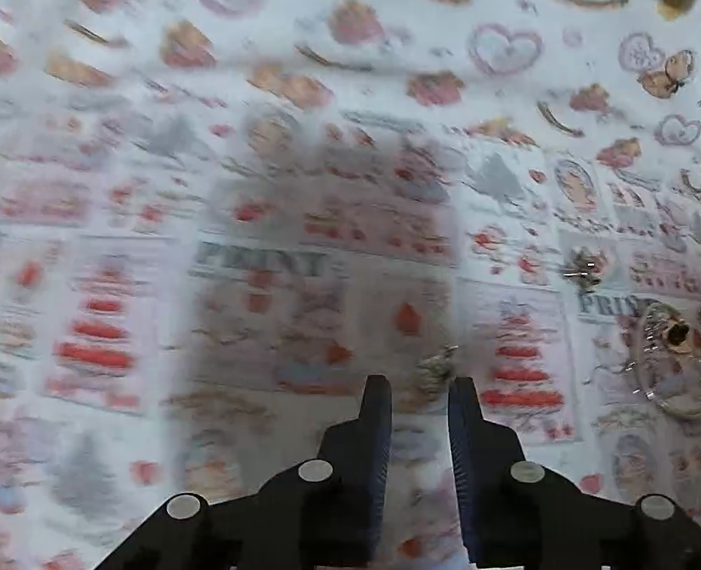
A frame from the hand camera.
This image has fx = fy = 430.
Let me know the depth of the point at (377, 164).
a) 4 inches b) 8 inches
b)
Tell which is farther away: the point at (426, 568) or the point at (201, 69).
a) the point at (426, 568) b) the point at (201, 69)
b)
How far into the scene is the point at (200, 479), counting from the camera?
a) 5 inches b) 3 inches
a)
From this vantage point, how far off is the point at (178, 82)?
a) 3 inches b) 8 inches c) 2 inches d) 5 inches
b)
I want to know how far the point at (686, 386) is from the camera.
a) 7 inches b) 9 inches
a)
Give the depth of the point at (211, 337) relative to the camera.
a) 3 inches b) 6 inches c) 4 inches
b)
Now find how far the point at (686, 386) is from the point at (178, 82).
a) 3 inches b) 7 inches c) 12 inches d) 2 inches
c)
